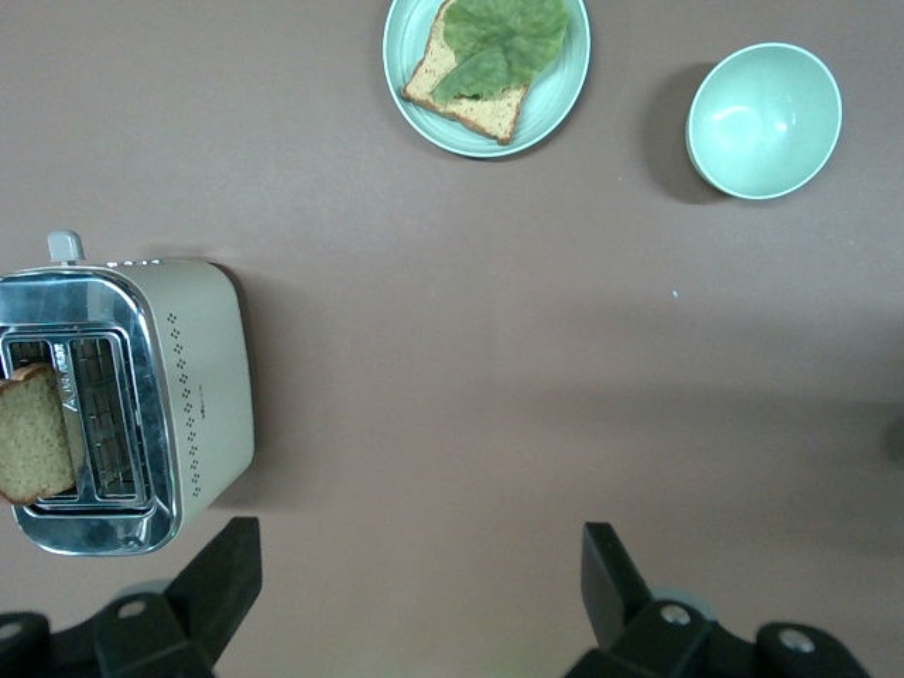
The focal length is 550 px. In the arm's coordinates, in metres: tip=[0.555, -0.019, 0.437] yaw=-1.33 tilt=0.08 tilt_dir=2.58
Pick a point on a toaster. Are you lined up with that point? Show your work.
Toaster: at (143, 338)
Going straight down, the gripper lands at: (470, 343)
Gap right in the picture ≈ -0.260 m
Gap up in the picture ≈ 0.033 m
Picture right, in the arm's axes = (cos(yaw), sin(yaw)) = (cos(-1.33), sin(-1.33)) = (0.238, -0.971)
Picture up, in the arm's axes = (-sin(yaw), cos(yaw)) = (0.971, 0.238)
Move = gap right × picture right + gap up × picture up = -0.260 × (0.238, -0.971) + 0.033 × (0.971, 0.238) = (-0.030, 0.260) m
New position = tip + move = (0.555, -0.019) + (-0.030, 0.260) = (0.525, 0.241) m
Distance to move = √((-0.030)² + 0.260²) = 0.262 m
Lined up (within 0.02 m)? 0.262 ≥ 0.02, so no
